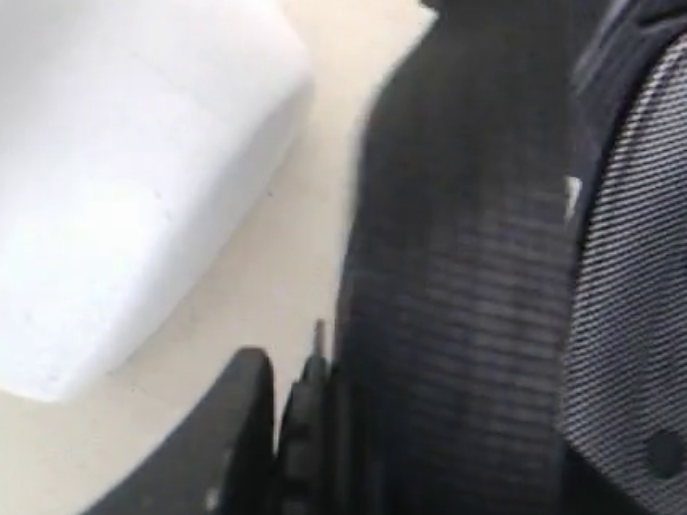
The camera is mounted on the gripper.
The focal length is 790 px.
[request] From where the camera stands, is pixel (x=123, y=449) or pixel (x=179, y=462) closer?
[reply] Pixel (x=179, y=462).
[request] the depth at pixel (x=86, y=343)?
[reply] 8.3 inches.
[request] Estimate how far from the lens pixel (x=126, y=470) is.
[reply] 9.7 inches.
